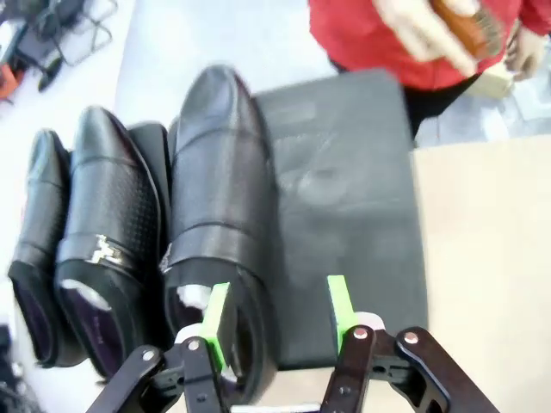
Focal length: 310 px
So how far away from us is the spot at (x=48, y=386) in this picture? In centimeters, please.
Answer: It's 146.2cm away.
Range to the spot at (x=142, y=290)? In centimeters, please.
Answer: The camera is 23.9cm from the spot at (x=142, y=290).
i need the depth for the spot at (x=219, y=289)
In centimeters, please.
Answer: It's 12.8cm away.
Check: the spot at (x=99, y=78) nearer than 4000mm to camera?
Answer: yes
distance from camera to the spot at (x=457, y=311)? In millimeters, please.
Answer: The camera is 294mm from the spot at (x=457, y=311).
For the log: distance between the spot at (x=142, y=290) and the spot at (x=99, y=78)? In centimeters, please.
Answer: approx 221.0cm
